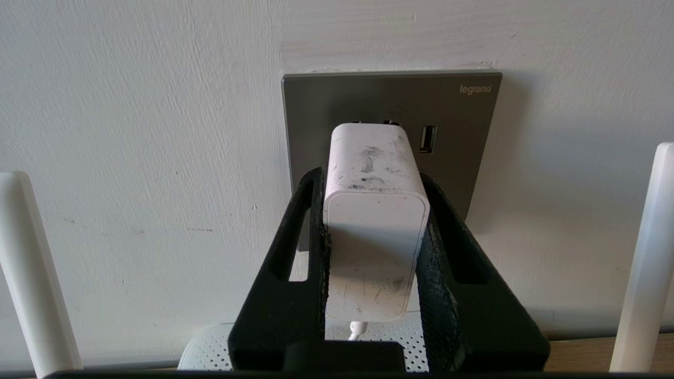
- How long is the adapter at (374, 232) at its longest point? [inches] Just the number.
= 2.8
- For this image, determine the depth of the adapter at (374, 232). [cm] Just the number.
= 9.8
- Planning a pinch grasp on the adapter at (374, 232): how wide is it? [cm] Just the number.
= 2.9
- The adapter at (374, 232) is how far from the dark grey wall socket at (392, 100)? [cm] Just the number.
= 6.5
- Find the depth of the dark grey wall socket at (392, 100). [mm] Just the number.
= 139
